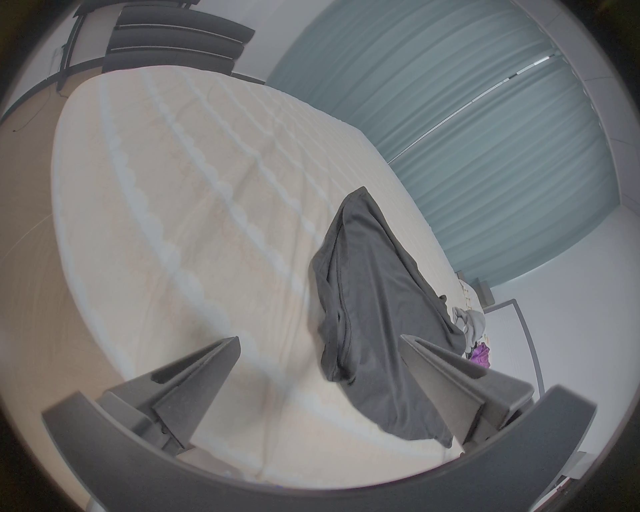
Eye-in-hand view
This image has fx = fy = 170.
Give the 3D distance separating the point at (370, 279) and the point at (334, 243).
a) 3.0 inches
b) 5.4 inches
a
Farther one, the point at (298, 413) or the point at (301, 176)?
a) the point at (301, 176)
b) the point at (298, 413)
a
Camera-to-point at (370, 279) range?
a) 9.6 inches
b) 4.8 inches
a
